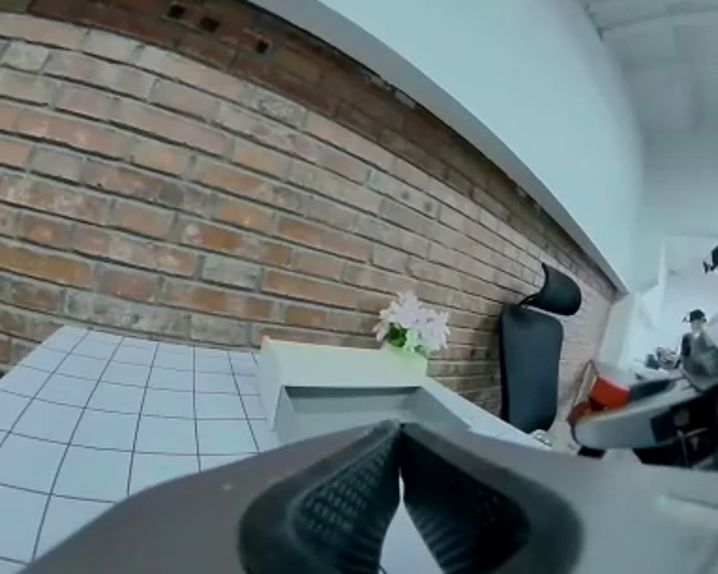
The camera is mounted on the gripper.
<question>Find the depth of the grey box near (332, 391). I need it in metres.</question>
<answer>0.391 metres</answer>
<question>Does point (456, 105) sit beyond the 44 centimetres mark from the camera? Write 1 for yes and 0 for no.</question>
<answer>1</answer>
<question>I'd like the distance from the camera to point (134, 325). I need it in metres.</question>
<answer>0.468 metres</answer>
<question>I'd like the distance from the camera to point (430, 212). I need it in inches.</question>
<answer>30.1 inches</answer>
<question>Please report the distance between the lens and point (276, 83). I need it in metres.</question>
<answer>0.511 metres</answer>
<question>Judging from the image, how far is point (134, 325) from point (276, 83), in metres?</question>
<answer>0.555 metres</answer>
